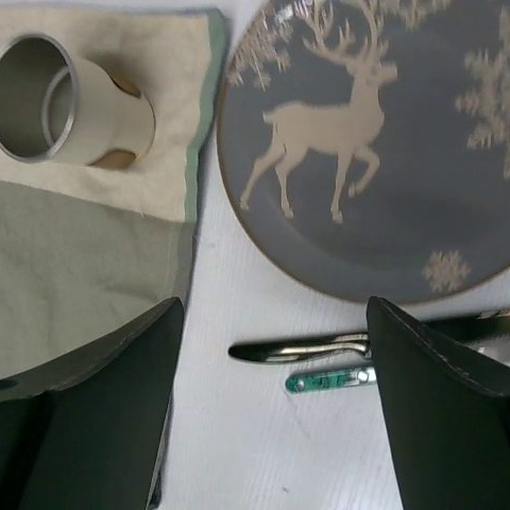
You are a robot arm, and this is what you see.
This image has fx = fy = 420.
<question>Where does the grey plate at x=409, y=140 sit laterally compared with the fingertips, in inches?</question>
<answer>Probably 3.2 in to the right.</answer>
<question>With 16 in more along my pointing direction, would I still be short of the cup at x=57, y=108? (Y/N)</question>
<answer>N</answer>
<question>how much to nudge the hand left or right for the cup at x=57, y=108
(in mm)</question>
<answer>162 mm to the left to line up with the cup at x=57, y=108.</answer>
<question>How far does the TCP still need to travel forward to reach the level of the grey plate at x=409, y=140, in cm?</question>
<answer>13.2 cm.</answer>
